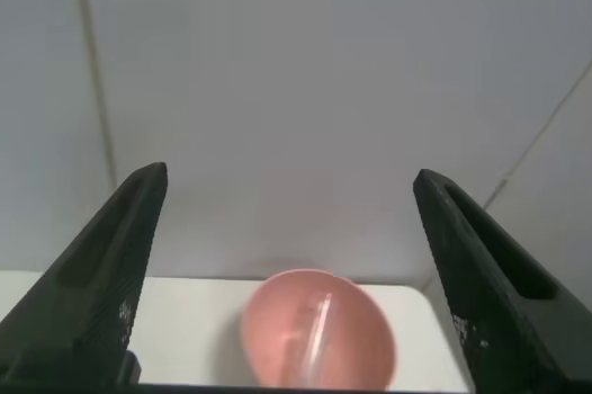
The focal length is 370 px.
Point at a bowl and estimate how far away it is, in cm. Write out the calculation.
Pixel: (355, 364)
Edges: (241, 327), (391, 331)
Size in the image = √((391 - 241)² + (331 - 327)²) = 150 px
True size ≈ 14.5 cm
Depth = focal length × true size / size in the image = 370 × 14.5 / 150 = 35.8 cm
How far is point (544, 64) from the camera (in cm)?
29.8
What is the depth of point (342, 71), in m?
0.29
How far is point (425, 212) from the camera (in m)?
0.12
